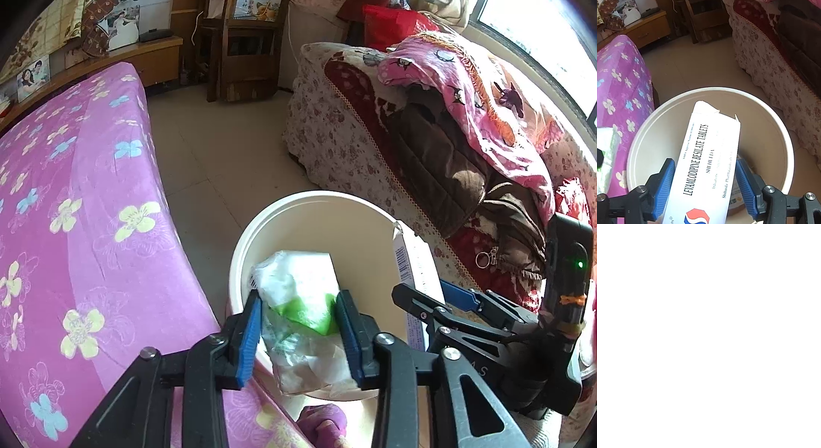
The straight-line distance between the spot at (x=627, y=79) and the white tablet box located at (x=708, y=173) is 41.5 centimetres.
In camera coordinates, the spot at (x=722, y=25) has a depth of 113.4 centimetres.
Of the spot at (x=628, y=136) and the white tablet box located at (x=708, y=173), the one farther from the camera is the spot at (x=628, y=136).
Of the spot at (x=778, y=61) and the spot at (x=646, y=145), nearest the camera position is the spot at (x=646, y=145).
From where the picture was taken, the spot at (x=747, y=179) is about 8.6 centimetres away.
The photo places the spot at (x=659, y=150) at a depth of 28.6 centimetres.
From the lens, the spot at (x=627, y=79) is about 39.0 centimetres away.
